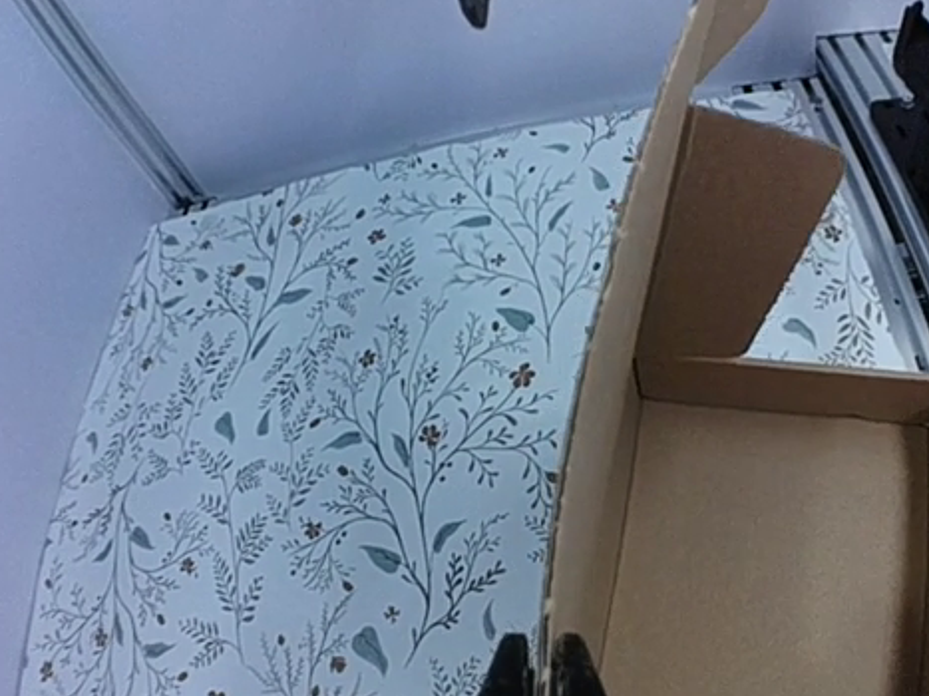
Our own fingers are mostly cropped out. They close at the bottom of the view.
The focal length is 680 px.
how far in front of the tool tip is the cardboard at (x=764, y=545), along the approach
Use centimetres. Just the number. 19.0
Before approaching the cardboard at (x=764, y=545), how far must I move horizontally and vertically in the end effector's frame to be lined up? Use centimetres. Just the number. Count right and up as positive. (11.9, -16.4)
